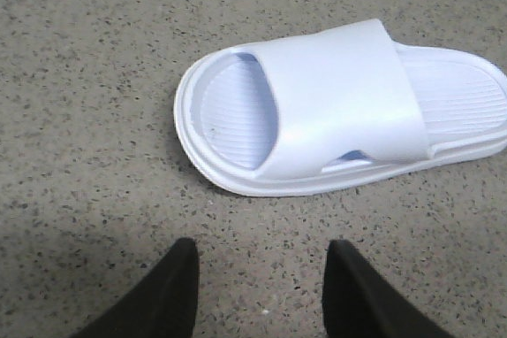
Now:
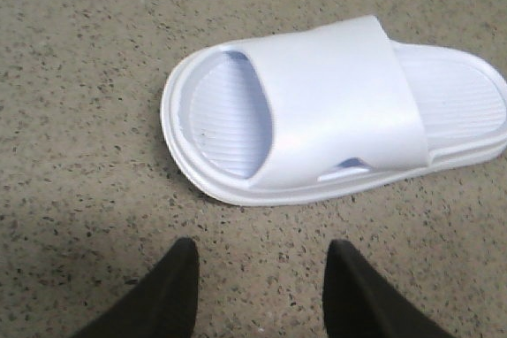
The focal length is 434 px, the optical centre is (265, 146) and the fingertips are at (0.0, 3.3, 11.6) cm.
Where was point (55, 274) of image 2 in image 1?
[72, 258]
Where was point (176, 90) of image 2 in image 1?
[188, 89]
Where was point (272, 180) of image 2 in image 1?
[278, 171]
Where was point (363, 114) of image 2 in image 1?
[365, 109]
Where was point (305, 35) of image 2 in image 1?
[312, 39]
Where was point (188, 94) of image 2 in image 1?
[200, 93]
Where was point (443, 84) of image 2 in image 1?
[447, 83]
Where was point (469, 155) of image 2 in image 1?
[472, 149]
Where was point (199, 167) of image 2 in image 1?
[209, 159]
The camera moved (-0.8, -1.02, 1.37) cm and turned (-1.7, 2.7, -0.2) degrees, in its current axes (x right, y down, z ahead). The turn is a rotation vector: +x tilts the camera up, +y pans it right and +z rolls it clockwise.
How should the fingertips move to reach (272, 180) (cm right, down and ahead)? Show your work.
In image 1: (278, 171)
Lens distortion: small
With the camera's turn undone = (278, 171) rotated by (1.7, -2.7, 0.2) degrees = (257, 158)
Parallax in y = 158 - 180 = -22 px
Pixels from centre = 158 - 146 = 12 px
Depth = (focal length * move down - pixels from centre * move ahead) / parallax = (434 * (-1.02) - 12 * 1.37) / (-22) = (-442.68 - 16.44) / (-22) = -459.12 / (-22) = 20.9 cm
Right of the camera = (x - centre x) * depth / focal length = (272 - 265) * 20.9 / 434 = 0.3 cm
Down from the camera = (y - centre y) * depth / focal length = (180 - 146) * 20.9 / 434 = 1.6 cm
Offset = (right, down, depth) - fingertips = (0.3, 1.6, 20.9) - (0.0, 3.3, 11.6) = (0.3, -1.7, 9.3) cm
Between the fingers? no
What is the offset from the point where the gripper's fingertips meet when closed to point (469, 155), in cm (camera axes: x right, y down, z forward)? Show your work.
In image 1: (472, 149)
Lens distortion: small
With the camera's turn undone = (472, 149) rotated by (1.7, -2.7, 0.2) degrees = (447, 137)
Parallax in x = 447 - 469 = -22 px
Pixels from centre = 447 - 265 = 182 px
Depth = (focal length * move right - pixels from centre * move ahead) / parallax = (434 * (-0.8) - 182 * 1.37) / (-22) = (-347.2 - 249.34) / (-22) = -596.54 / (-22) = 27.1 cm
Right of the camera = (x - centre x) * depth / focal length = (469 - 265) * 27.1 / 434 = 12.7 cm
Down from the camera = (y - centre y) * depth / focal length = (155 - 146) * 27.1 / 434 = 0.6 cm
Offset = (right, down, depth) - fingertips = (12.7, 0.6, 27.1) - (0.0, 3.3, 11.6) = (12.7, -2.7, 15.5) cm
Between the fingers? no
